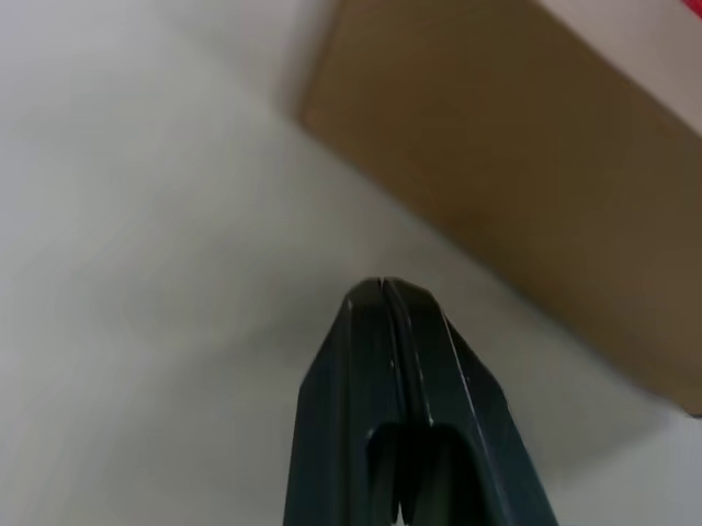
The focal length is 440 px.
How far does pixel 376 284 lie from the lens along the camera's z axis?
8.3cm

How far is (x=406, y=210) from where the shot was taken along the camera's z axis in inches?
4.20

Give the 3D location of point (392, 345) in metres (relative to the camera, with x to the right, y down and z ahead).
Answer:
(0.006, 0.013, 0.067)

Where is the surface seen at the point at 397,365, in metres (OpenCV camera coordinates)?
(0.007, 0.015, 0.064)

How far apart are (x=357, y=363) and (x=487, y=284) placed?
5.5 centimetres

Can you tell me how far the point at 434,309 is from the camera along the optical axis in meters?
0.074

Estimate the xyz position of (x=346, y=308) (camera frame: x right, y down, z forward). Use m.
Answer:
(-0.001, 0.008, 0.076)

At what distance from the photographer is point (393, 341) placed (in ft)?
0.222

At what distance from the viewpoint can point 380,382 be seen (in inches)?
2.38

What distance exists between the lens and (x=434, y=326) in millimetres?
70

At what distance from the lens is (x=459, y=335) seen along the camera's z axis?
0.229 ft

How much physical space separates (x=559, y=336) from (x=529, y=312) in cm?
1.1

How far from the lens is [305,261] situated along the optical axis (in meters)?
0.097

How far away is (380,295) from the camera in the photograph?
7.9 centimetres

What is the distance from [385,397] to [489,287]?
5.7 cm

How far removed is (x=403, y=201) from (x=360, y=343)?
0.051 meters
